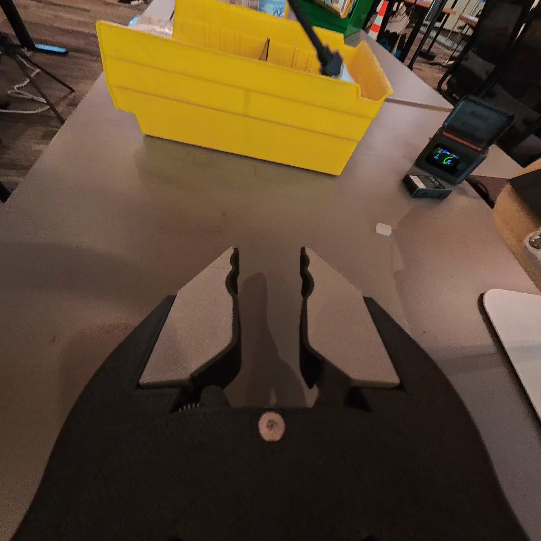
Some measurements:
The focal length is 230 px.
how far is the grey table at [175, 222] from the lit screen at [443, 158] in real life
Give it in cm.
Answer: 39.2 centimeters
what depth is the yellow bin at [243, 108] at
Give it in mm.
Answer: 247 millimeters
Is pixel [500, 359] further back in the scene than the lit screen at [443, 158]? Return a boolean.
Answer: false
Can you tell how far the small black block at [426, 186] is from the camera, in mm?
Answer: 318 millimeters
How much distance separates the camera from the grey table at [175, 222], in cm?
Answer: 22.2 centimeters
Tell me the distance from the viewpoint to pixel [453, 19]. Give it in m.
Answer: 4.682 meters
